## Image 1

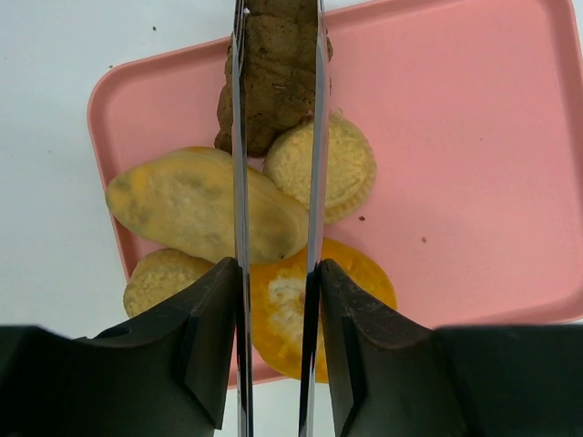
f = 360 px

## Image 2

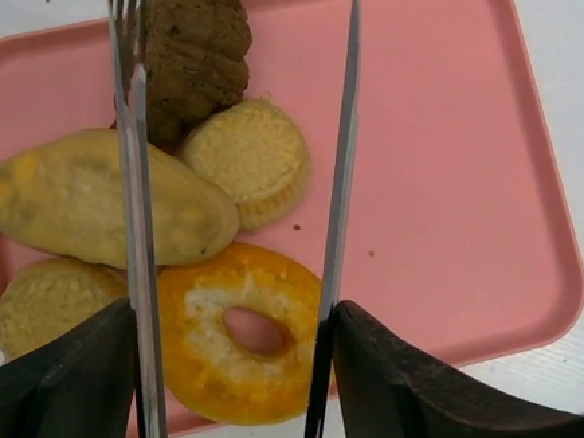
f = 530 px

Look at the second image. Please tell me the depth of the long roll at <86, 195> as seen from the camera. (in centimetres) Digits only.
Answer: 22.9
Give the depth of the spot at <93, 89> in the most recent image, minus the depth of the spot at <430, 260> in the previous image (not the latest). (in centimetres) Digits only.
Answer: 4.8
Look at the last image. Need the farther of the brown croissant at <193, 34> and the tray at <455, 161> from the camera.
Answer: tray
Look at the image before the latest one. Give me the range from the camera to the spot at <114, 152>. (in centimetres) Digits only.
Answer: 23.7
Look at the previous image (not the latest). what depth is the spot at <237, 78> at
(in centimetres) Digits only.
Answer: 17.7
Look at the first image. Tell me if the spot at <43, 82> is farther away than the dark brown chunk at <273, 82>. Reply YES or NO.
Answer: YES
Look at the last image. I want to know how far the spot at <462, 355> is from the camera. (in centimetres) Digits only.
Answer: 28.4
